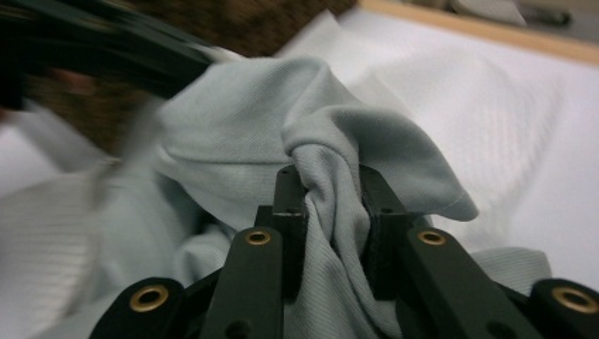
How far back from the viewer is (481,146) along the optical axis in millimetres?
234

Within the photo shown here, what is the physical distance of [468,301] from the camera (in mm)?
52

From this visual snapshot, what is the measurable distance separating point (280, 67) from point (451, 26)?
1.358 feet

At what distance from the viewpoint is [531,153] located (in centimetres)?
22.6

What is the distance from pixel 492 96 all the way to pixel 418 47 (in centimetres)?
10.3

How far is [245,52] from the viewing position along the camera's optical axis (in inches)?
12.13

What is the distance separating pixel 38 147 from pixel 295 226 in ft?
0.931

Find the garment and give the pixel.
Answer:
(283, 120)

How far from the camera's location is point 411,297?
0.067 meters

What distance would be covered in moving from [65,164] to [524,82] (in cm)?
40.7

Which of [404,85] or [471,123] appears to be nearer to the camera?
[471,123]

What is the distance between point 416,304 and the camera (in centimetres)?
6.4

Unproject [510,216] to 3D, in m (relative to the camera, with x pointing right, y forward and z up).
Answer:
(0.134, 0.193, -0.030)

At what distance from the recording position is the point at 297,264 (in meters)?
0.076

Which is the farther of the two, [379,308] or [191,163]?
[191,163]

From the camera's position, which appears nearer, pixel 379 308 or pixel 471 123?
pixel 379 308

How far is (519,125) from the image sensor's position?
0.246 m

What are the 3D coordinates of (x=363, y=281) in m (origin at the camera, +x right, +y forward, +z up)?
(0.016, 0.074, -0.027)
